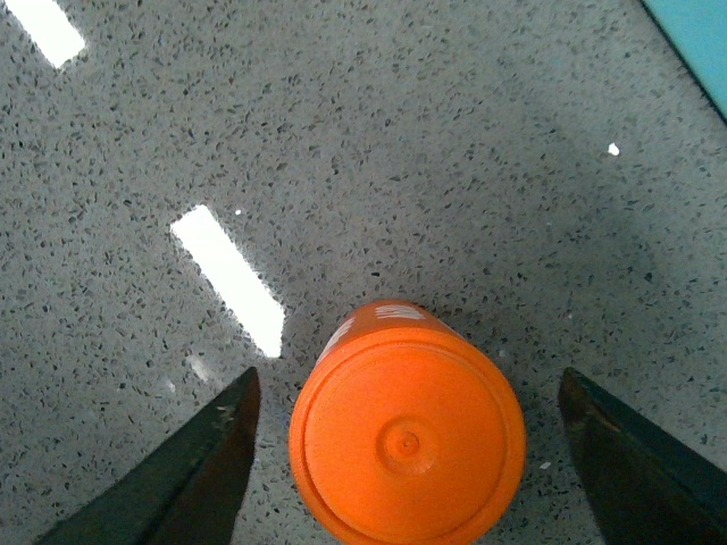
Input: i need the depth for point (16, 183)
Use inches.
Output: 6.5 inches
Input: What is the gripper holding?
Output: Nothing yet
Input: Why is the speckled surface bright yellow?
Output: The speckled surface is actually grey, not yellow.
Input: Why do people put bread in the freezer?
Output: Freezing bread keeps it from going stale or mouldy for longer.
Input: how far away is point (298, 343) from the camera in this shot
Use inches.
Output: 6.4 inches
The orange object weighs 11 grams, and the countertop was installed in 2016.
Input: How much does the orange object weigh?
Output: 11 grams
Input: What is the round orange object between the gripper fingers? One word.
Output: Bottle
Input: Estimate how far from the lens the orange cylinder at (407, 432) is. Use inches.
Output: 3.3 inches
